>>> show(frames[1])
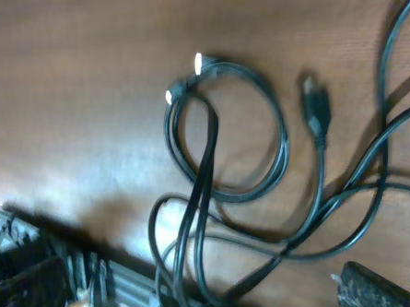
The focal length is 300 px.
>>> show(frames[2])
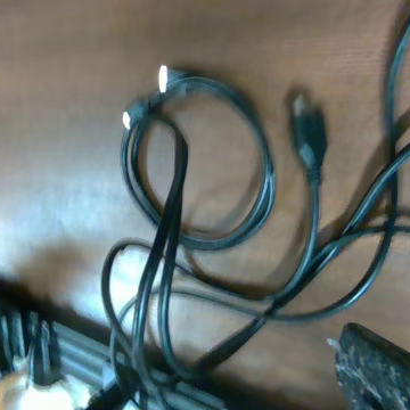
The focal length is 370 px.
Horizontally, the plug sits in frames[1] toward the right.
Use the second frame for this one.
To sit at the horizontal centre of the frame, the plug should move left.
